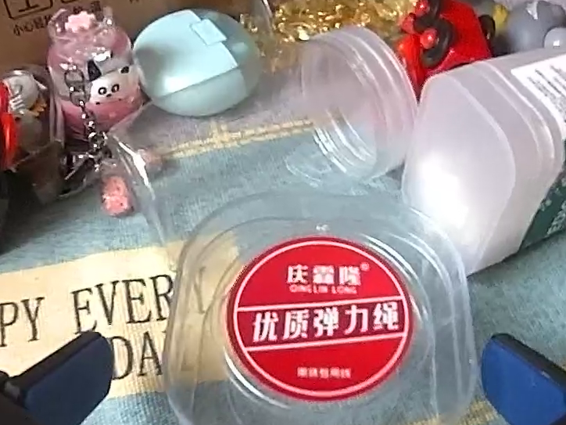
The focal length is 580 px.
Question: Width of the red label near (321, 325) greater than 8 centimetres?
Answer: No

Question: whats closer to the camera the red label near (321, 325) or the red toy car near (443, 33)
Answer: The red label

